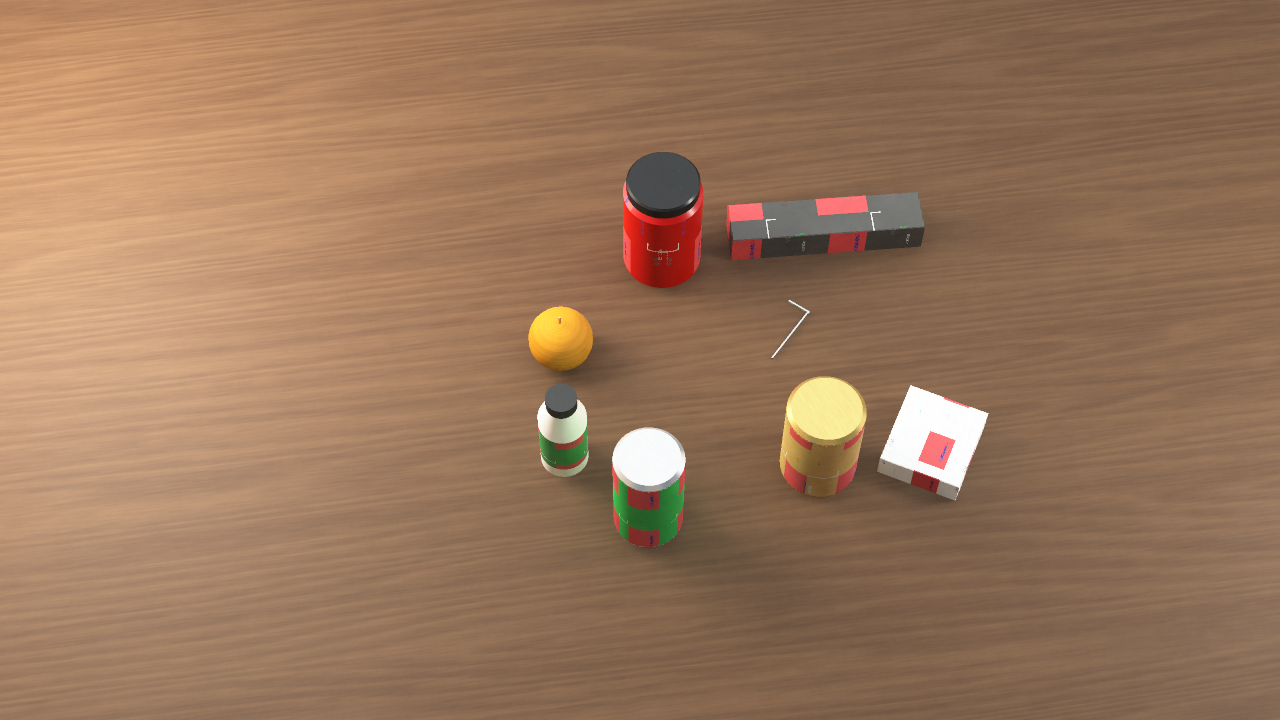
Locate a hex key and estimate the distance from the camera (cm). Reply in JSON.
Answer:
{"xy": [793, 330], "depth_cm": 199.5}

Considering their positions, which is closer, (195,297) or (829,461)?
(829,461)

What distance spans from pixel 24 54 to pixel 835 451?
102.4cm

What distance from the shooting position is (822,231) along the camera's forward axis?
2017mm

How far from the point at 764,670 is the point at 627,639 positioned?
12.9cm

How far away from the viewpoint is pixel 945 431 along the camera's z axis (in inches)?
75.02

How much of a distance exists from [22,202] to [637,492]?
769 mm

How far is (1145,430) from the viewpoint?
1.939 m

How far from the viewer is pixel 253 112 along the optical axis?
2.142 m

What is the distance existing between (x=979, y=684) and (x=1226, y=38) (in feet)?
2.748

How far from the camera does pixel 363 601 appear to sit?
6.045 feet

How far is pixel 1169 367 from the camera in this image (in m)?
1.976

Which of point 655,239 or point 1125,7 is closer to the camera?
point 655,239

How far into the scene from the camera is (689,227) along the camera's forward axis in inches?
76.49

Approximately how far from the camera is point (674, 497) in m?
1.801

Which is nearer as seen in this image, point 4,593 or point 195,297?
point 4,593

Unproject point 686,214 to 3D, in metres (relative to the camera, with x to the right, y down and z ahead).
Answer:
(0.045, -0.142, 1.926)

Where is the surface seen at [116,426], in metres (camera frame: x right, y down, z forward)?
(-0.513, 0.065, 1.939)
